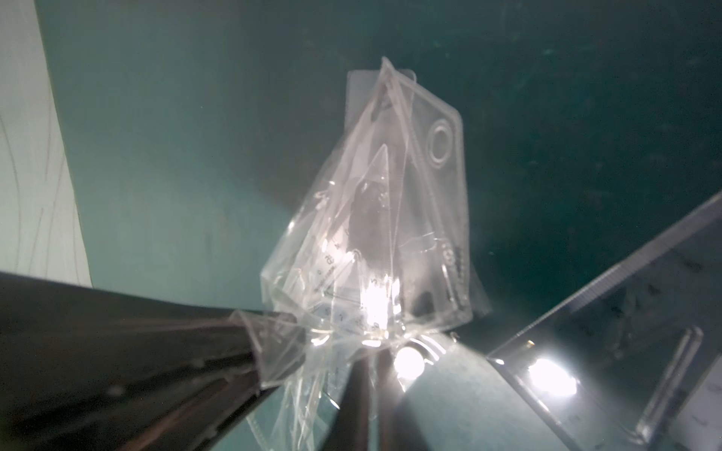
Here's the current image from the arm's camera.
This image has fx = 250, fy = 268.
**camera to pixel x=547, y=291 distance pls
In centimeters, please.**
About 8.4 cm

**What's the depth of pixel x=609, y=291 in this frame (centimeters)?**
About 7.5 cm

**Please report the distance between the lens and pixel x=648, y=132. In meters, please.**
About 0.065 m

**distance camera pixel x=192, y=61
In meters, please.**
About 0.166 m

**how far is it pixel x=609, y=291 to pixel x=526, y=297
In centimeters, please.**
About 2.1 cm

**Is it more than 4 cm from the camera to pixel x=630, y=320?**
Yes

